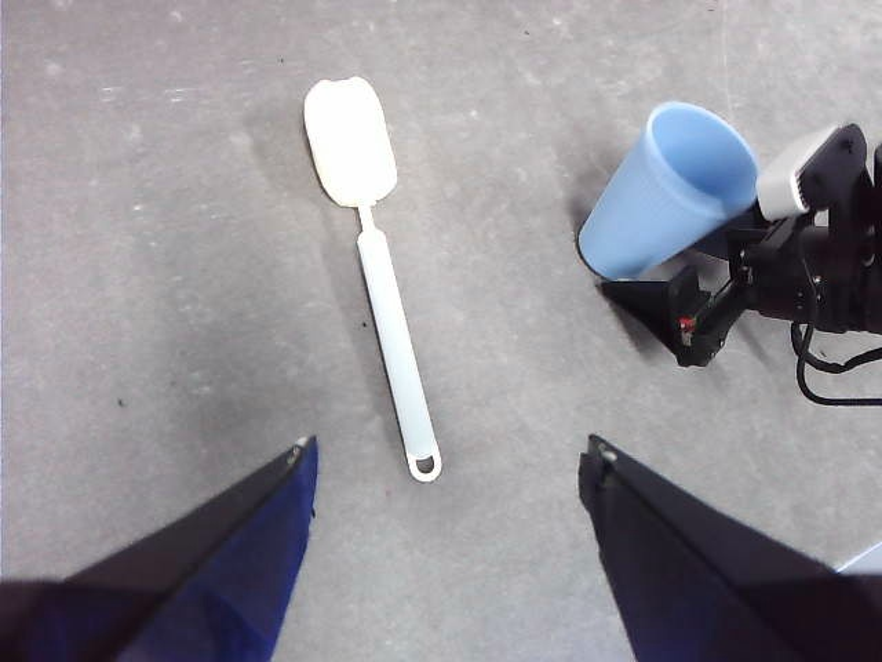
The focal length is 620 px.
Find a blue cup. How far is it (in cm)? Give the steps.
Position in the image: (691, 196)
Edge pixels: (628, 277), (724, 121)
Span in the image = √((724 - 628)² + (277 - 121)²) = 183 px
Actual span ≈ 11.7 cm
Depth = focal length · actual span / span in the image = 620 · 11.7 / 183 = 39.6 cm
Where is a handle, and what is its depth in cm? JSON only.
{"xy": [421, 447], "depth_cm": 37.1}
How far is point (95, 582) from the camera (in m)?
0.074
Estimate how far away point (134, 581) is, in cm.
7.7
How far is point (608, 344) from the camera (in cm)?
44.1
